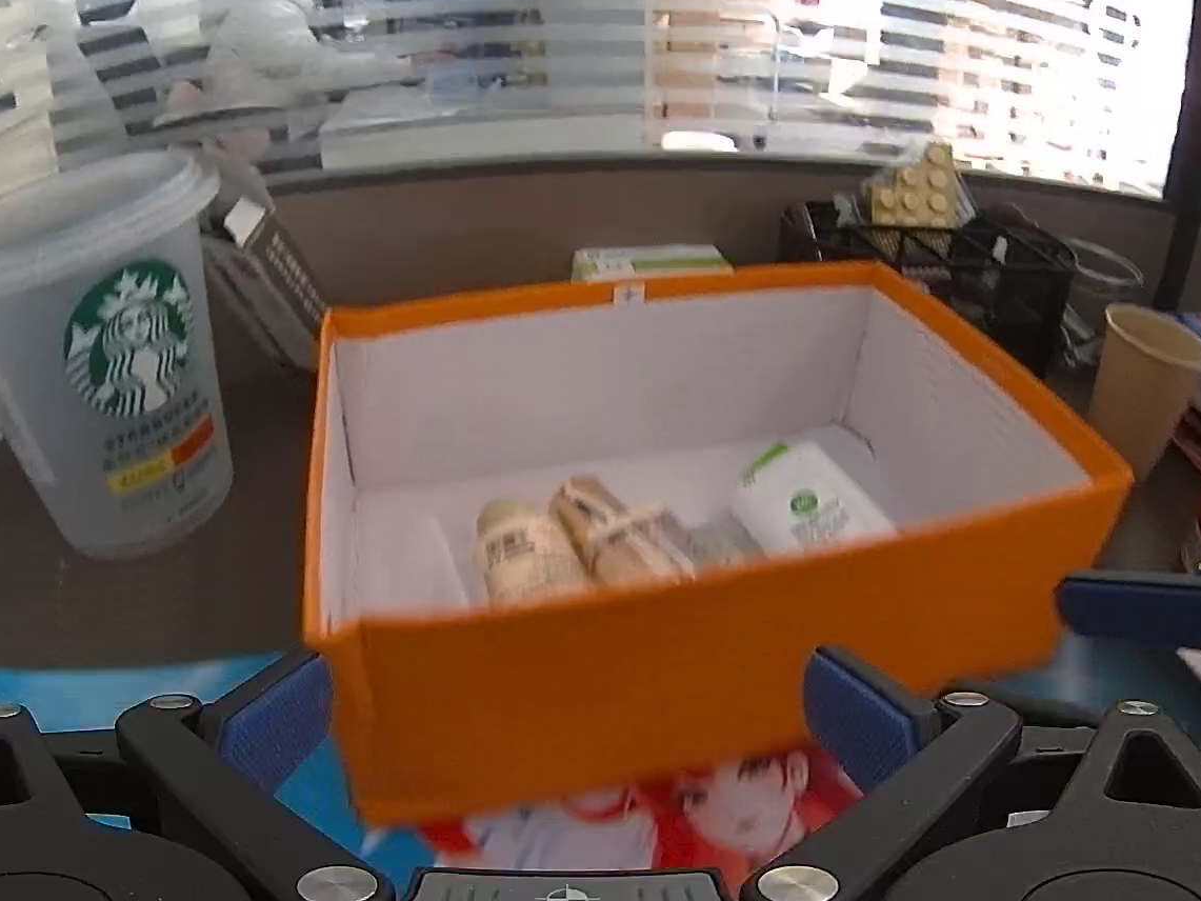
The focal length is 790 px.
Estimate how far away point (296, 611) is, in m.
0.333
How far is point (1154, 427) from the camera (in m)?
0.375
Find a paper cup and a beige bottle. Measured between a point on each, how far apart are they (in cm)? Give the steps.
Paper cup: at (1143, 387), depth ≈ 36.7 cm
Beige bottle: at (527, 545), depth ≈ 31.0 cm
Offset across the image ≈ 35.7 cm
Depth offset = 36.7 - 31.0 = 5.7 cm
Distance = √(offset across the image² + depth offset²) = √(35.7² + 5.7²) = 36.2 cm
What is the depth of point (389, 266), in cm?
47.8
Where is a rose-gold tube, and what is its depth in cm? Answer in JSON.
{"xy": [617, 529], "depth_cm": 31.5}
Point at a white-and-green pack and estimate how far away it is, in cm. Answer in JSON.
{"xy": [812, 498], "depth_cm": 34.4}
